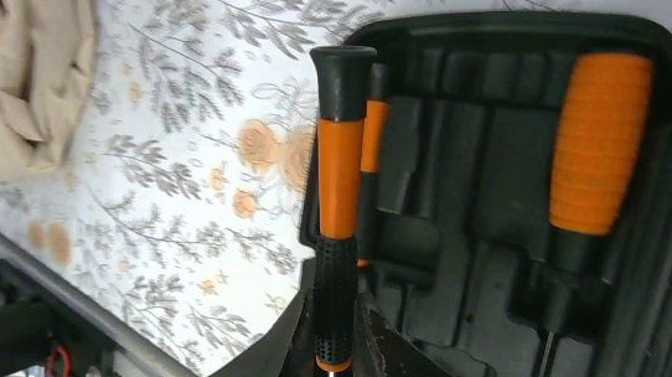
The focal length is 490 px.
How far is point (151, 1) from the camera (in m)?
0.320
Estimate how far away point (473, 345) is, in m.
0.213
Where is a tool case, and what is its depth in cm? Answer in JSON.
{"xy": [460, 277], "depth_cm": 21.1}
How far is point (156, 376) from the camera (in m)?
0.386
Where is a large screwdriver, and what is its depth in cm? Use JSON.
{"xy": [341, 66], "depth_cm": 11.3}
